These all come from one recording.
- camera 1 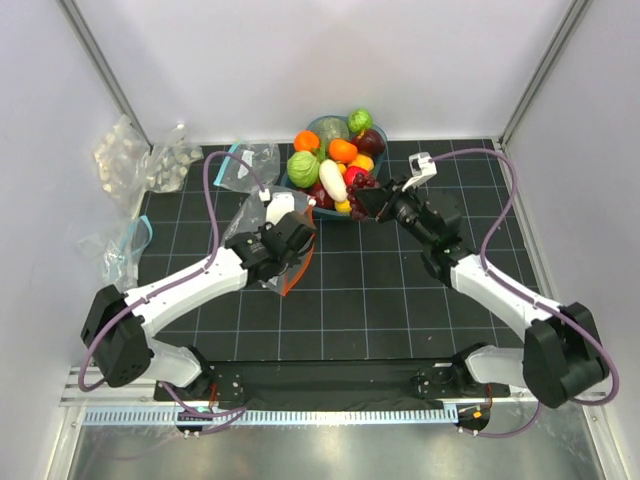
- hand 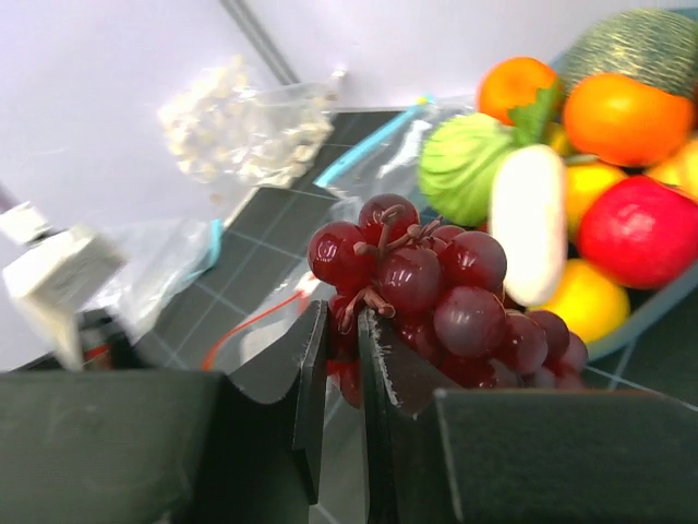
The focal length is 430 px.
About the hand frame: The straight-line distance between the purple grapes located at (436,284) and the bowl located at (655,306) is 256 millimeters.
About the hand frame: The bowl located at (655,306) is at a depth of 299 millimeters.
